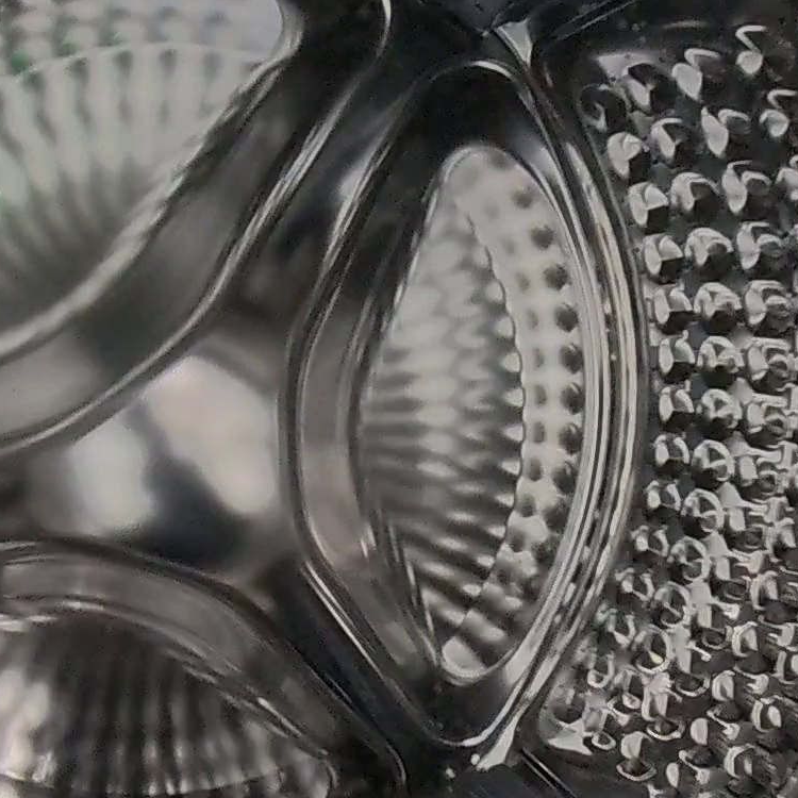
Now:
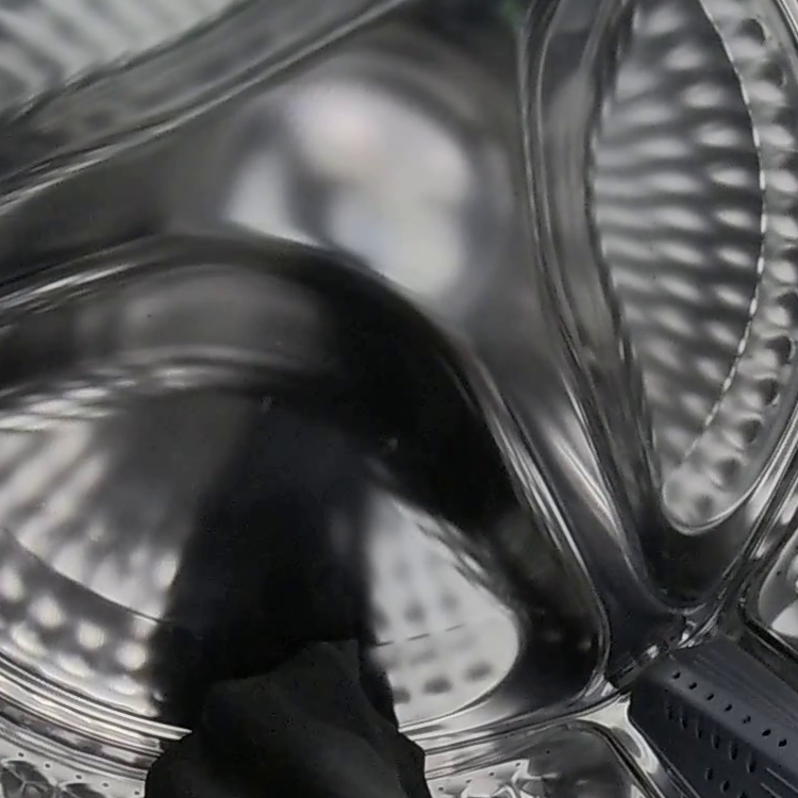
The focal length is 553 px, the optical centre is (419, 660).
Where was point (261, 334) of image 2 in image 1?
[105, 590]
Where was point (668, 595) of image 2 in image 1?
[454, 733]
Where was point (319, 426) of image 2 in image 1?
[154, 647]
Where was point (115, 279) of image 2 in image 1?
out of view
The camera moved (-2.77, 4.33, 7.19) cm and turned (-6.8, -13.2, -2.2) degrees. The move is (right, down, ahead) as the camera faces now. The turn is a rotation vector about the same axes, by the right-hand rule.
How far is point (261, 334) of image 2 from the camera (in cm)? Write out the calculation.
In image 1: (105, 590)
Lens distortion: too large to triangulate
Depth by eye ≈ 15.7 cm
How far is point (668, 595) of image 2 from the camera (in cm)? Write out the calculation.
In image 1: (454, 733)
Lens distortion: too large to triangulate
Depth by eye ≈ 26.8 cm
